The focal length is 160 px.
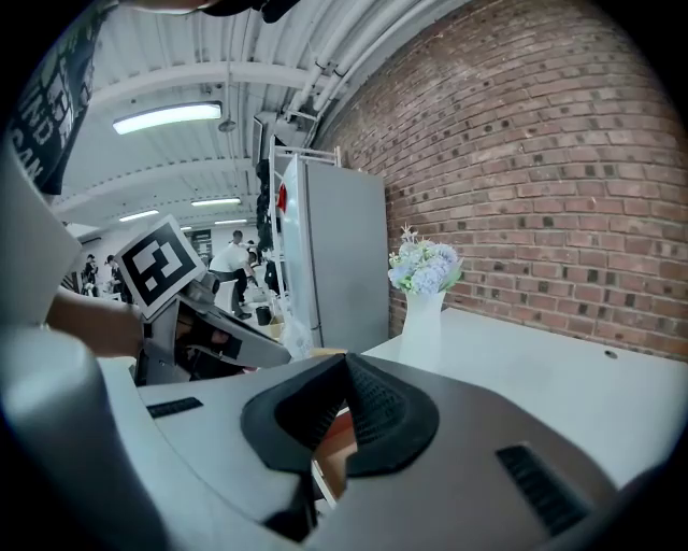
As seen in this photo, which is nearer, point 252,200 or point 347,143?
point 347,143

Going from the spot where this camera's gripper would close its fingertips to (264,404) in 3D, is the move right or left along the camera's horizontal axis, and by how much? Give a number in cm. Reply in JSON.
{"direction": "left", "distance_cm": 2.6}

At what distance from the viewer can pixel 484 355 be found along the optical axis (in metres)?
0.374

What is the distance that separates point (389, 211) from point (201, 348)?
3.652ft

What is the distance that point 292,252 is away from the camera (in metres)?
0.861

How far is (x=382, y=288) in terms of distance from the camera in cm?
101.5

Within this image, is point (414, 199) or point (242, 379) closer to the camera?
point (242, 379)

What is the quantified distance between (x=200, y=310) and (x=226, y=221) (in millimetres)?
5279

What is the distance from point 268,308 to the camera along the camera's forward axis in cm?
244.8

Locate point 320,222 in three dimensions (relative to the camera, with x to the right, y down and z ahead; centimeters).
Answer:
(-12.1, -24.2, 75.5)

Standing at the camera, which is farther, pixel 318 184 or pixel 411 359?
pixel 318 184

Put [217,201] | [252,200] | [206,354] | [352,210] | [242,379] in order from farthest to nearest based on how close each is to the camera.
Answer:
1. [252,200]
2. [217,201]
3. [352,210]
4. [206,354]
5. [242,379]

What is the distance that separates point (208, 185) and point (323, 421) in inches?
201.86

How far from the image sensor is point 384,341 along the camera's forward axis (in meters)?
1.093

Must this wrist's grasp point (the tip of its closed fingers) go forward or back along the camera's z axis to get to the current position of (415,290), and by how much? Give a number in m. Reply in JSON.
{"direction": "forward", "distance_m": 0.134}

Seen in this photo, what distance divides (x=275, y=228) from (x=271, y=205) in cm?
18.7

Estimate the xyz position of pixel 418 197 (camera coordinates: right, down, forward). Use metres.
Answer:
(0.406, -0.421, 0.820)

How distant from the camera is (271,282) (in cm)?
121.4

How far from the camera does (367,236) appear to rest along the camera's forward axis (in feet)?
2.978

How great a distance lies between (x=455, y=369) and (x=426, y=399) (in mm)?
449

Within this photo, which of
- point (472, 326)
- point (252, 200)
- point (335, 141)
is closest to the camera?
point (472, 326)

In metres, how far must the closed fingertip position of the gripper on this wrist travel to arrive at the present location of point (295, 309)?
1.017

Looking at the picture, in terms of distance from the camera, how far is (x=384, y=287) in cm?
102.8

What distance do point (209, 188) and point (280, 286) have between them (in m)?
4.365

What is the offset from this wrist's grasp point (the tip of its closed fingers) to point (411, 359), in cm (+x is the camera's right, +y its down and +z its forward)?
(13.7, 12.2, 18.4)

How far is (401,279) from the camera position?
0.269m

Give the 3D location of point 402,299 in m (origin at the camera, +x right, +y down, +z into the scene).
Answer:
(0.374, 0.179, 1.038)
